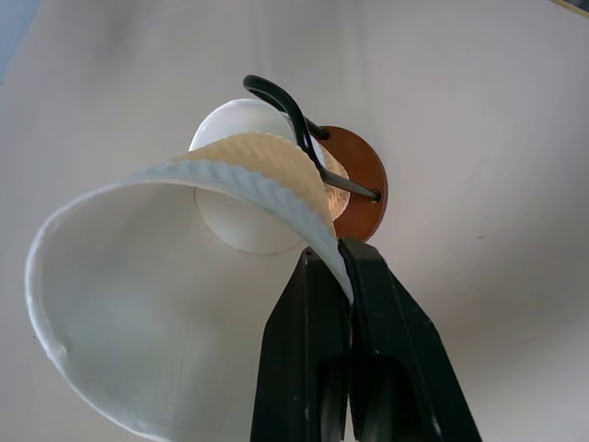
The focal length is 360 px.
In terms of depth, which comes first from the camera: pixel x=216, y=207 or pixel x=422, y=337? Answer in a sentence.
Answer: Between pixel x=216, y=207 and pixel x=422, y=337, the one that comes first in depth is pixel x=422, y=337.
Give the depth of pixel x=450, y=145 relative to the camera. I need it in centimeters. Answer in a sentence.
Answer: From where the picture was taken, pixel x=450, y=145 is about 24.8 cm away.
Find the depth of pixel x=333, y=98. I need it in centimeters. Answer in a sentence.
Answer: In this image, the depth of pixel x=333, y=98 is roughly 28.7 cm.
How far is pixel x=192, y=376 from where the picture was taken? I need it in centimeters. Answer in a sentence.
Answer: From where the picture was taken, pixel x=192, y=376 is about 9.3 cm away.
